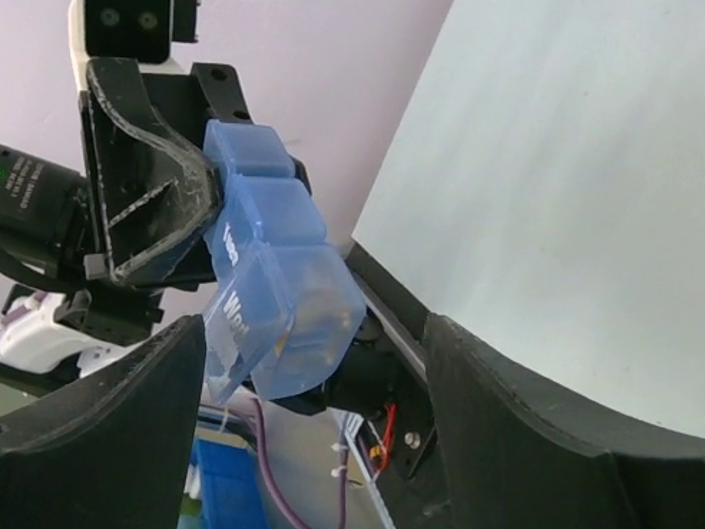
Along the viewing direction, how far away is pixel <195, 79> (millimeters)?
Depth: 265 millimetres.
Let me know the depth of pixel <542, 493>. [millimeters]
Somewhere near 75 millimetres.
camera to pixel <232, 329> distance pls
[millimeters]
About 149 millimetres.
quick q: pixel <416, 148> farther from cam than pixel <565, 218>? Reply YES or NO.
YES.
need distance pixel <232, 329> to pixel <330, 463>
[millimeters]
Close to 516 millimetres.
